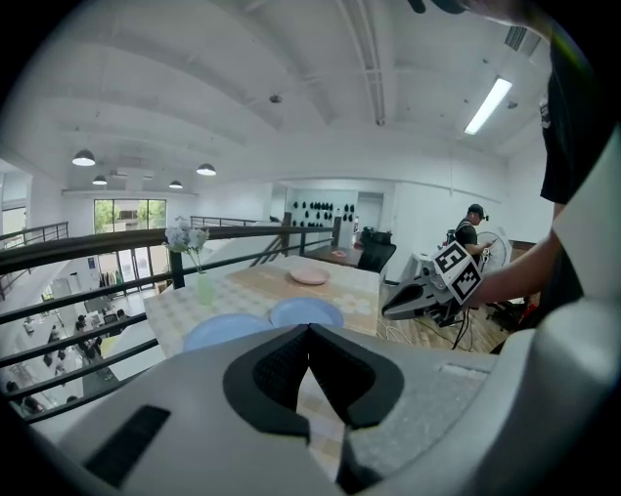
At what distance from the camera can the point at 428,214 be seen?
8.298ft

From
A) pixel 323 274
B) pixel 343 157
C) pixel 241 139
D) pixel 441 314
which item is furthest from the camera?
pixel 241 139

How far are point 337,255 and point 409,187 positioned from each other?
2.331m

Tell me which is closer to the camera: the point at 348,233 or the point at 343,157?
the point at 343,157

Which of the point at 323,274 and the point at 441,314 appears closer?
the point at 441,314

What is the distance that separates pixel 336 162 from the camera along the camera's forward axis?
3.091m

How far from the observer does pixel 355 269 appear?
1157 mm

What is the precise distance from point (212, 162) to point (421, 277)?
20.729ft

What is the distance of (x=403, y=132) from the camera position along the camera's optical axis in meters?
2.410

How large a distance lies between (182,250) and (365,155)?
11.636 ft

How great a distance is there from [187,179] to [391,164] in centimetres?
681.5

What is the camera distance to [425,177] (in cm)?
240.3

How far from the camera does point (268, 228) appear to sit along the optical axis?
1.217 meters

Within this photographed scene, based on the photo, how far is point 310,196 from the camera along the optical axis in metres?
5.095

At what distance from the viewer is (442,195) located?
2.351 m

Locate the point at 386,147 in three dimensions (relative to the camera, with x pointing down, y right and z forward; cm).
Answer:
(-214.3, 162.3, 262.1)

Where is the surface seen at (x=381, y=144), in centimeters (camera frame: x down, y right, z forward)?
(-224.7, 153.3, 264.3)

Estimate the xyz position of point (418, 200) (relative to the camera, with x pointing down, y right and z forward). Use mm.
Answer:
(-982, 2203, 2592)

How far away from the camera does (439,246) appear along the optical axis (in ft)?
7.423

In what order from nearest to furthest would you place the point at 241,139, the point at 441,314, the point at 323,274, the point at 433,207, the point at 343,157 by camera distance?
the point at 441,314 → the point at 323,274 → the point at 433,207 → the point at 343,157 → the point at 241,139

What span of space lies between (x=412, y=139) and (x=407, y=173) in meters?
0.814

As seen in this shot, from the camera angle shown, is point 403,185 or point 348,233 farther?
point 348,233

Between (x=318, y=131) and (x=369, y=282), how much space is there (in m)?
3.807
